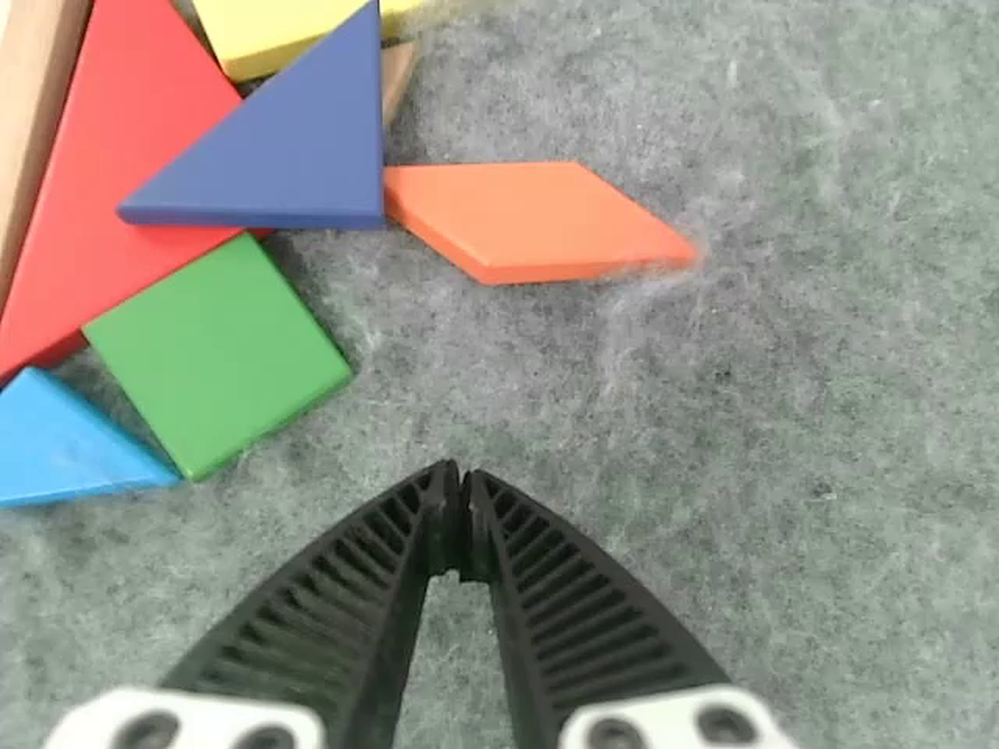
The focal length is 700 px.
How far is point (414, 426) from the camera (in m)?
0.144
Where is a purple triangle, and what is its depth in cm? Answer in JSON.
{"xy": [281, 144], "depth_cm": 13.4}
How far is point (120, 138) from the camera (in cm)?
13.6
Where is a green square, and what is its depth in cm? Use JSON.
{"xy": [216, 351], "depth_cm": 13.1}
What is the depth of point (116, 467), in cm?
12.4
